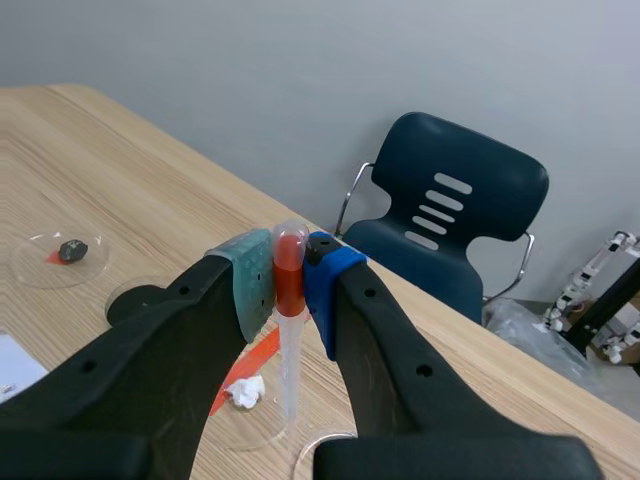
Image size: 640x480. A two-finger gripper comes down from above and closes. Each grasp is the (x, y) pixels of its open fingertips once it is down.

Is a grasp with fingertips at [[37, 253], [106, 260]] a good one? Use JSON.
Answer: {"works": true}

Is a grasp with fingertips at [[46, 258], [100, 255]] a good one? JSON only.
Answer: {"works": true}

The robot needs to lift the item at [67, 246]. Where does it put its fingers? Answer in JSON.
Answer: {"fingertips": [[48, 264], [98, 248]]}

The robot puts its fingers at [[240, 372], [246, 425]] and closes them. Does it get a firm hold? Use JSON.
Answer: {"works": true}

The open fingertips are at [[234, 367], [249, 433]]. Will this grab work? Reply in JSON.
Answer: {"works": true}

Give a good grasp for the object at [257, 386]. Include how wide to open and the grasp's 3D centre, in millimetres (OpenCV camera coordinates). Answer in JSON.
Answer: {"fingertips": [[239, 374], [251, 422]], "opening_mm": 48, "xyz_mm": [-74, 146, 356]}

